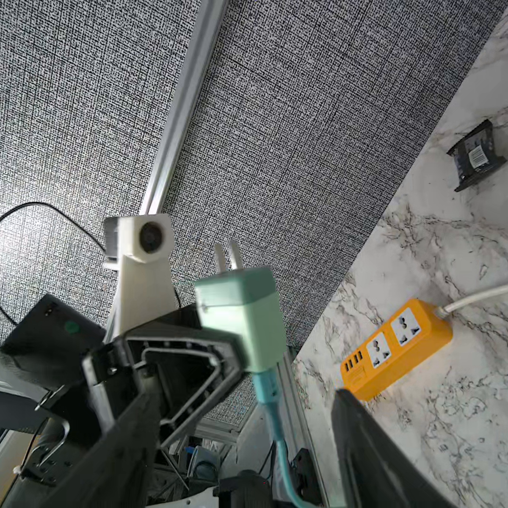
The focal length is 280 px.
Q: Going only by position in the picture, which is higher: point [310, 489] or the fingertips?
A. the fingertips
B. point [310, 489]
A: A. the fingertips
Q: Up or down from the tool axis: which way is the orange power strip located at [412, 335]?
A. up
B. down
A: B. down
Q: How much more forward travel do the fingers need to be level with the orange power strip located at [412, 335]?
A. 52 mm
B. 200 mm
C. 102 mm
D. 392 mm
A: B. 200 mm
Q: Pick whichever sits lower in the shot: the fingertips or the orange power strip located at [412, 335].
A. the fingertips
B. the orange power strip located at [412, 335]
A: A. the fingertips
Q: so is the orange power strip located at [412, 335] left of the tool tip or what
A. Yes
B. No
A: B. No
